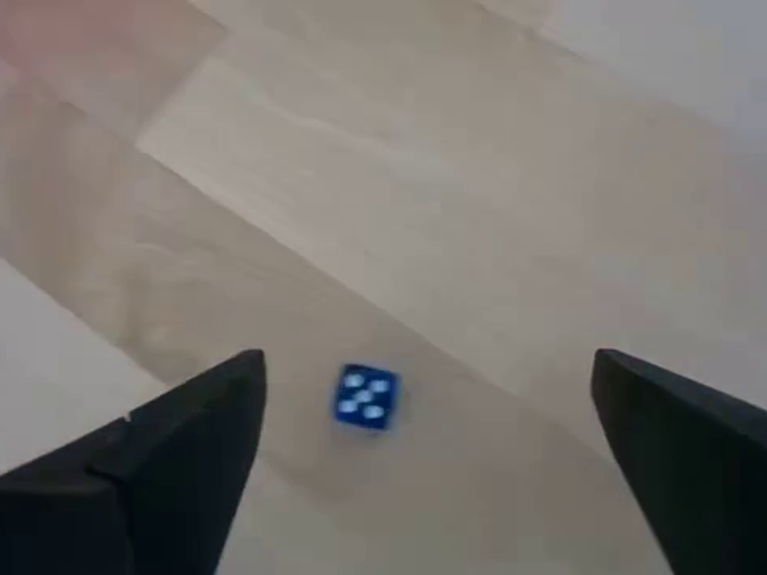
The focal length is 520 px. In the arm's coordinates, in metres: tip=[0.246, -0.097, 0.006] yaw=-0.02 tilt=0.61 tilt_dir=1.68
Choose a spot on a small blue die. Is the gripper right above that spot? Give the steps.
Small blue die: at (366, 396)
Spot straight below the gripper: (435, 382)
Offset right in the image: about -0.017 m
Offset up in the image: about -0.004 m
Image right, in the arm's axes = (cos(yaw), sin(yaw)) = (cos(-0.02), sin(-0.02)) = (1.000, -0.020)
Image up, in the arm's axes = (-sin(yaw), cos(yaw)) = (0.020, 1.000)
Move = offset right * image right + offset up * image up = -0.017 * (1.000, -0.020) + (-0.004) * (0.020, 1.000) = (-0.017, -0.004) m
New position = tip + move = (0.246, -0.097) + (-0.017, -0.004) = (0.229, -0.101) m
Distance to move = sqrt((-0.017)^2 + (-0.004)^2) = 0.017 m
Lined up (within 0.02 m)? 0.017 < 0.02, so yes
